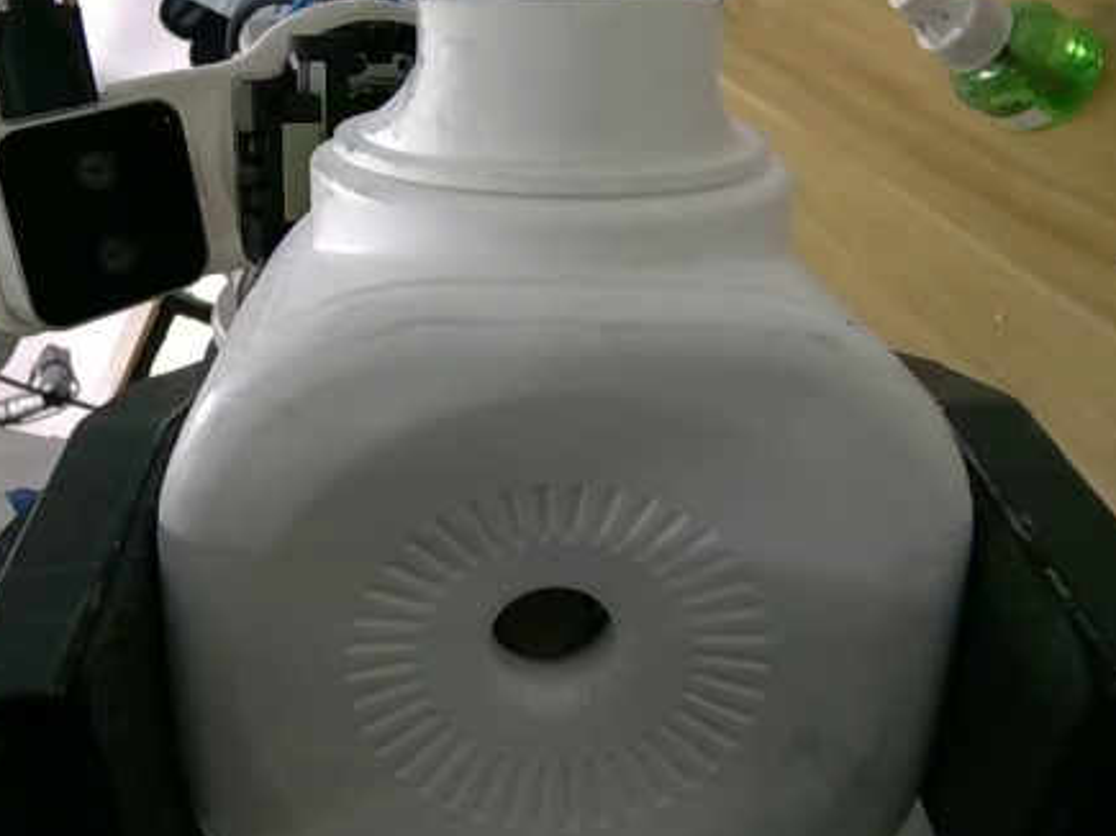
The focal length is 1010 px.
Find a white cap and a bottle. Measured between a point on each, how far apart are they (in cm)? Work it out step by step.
White cap: at (963, 24), depth ≈ 38.3 cm
Bottle: at (1027, 62), depth ≈ 39.2 cm
Offset across the image ≈ 3.3 cm
Depth offset = 39.2 - 38.3 = 0.9 cm
Total distance = √(offset across the image² + depth offset²) = √(3.3² + 0.9²) = 3.4 cm
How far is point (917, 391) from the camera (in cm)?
6.9
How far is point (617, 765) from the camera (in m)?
0.073
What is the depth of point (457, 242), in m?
0.068
